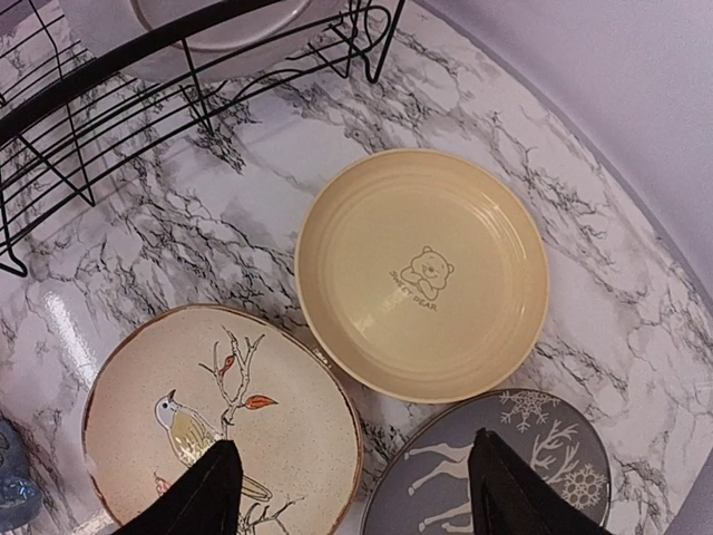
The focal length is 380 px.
Based on the wrist camera, what up or down move of the end effector aligns it with the rack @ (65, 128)? Answer in a sentence. Answer: On the wrist cam picture, the rack is away from where the fingers aim, vertically, by 7.7 cm up.
In a straight line, how far is the pale yellow plate @ (421, 261) from the fingertips? Answer in a sentence. Answer: Distance from the claw tips to the pale yellow plate @ (421, 261) is estimated at 21.8 cm.
How far do I shift left or right to line up with the rack? Answer in a sentence. Answer: With respect to the gripper tips, the lateral displacement of the rack is 30.9 cm to the left.
Give the along-axis distance from the fingertip plane to the rack. Answer in a sentence. Answer: The approach depth from the fingertips to the rack is about 29.2 cm.
